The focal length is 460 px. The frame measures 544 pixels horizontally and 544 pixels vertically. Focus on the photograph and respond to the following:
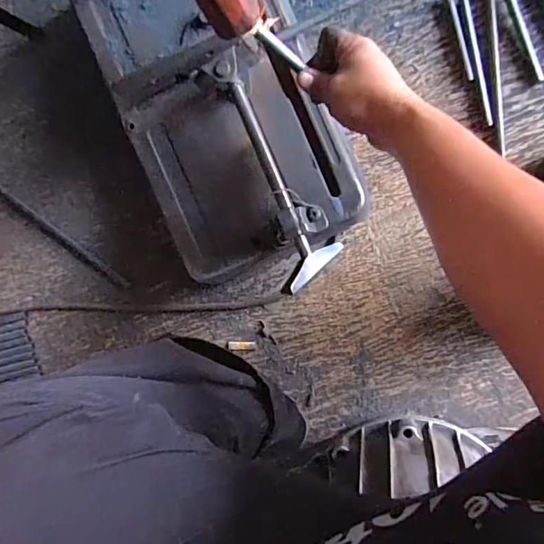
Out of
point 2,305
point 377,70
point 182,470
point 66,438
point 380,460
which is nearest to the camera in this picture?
point 66,438

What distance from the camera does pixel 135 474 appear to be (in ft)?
1.072

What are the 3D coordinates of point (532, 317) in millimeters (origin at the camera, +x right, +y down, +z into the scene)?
(149, 26, 250)

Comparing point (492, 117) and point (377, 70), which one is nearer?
point (377, 70)

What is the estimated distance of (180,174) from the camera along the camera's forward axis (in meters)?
0.630

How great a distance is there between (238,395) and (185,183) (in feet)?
0.937

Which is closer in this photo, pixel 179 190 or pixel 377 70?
pixel 377 70

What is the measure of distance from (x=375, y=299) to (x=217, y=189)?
0.263 meters

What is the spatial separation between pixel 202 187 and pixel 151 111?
4.50 inches

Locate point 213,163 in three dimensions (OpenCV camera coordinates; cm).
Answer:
(-7.3, -14.0, 62.3)

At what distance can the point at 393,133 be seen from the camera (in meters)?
0.374

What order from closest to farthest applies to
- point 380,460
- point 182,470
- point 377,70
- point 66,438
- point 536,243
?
point 536,243 < point 66,438 < point 182,470 < point 377,70 < point 380,460

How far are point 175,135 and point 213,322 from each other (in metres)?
0.265

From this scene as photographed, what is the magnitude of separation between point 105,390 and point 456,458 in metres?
0.436

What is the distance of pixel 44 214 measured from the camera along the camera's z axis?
741 mm

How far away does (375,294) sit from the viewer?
64.4 cm

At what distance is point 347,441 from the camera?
0.634 meters

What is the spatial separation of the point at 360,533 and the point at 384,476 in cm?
32.2

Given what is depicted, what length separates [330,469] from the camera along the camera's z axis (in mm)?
612

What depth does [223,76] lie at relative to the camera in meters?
0.542

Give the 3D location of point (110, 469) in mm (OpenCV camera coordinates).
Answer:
(-107, 133, 317)

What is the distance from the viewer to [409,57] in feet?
2.036

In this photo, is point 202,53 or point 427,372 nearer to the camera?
point 202,53
